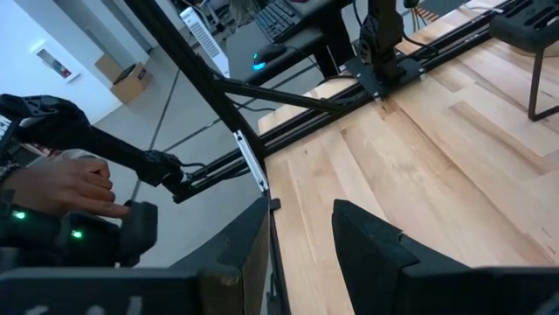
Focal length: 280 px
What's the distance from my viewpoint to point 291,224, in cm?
about 55.3 cm
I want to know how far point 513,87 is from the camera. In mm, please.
about 510 mm
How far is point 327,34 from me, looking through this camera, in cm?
about 100.8 cm
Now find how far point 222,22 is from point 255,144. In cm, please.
about 390.5 cm
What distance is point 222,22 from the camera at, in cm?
about 402.7 cm
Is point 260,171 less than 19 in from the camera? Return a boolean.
false
